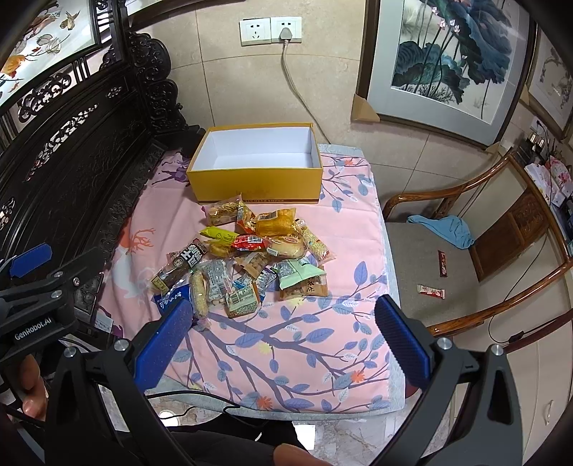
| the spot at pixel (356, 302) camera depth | 42.1 centimetres. |
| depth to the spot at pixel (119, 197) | 47.8 centimetres. |
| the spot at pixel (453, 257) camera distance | 73.6 centimetres. |
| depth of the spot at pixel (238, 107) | 63.5 centimetres. |
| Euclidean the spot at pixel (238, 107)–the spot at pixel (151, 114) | 29.9 centimetres. |
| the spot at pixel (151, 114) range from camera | 54.8 centimetres. |
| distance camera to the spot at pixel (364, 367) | 34.6 centimetres. |
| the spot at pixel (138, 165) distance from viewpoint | 55.2 centimetres. |
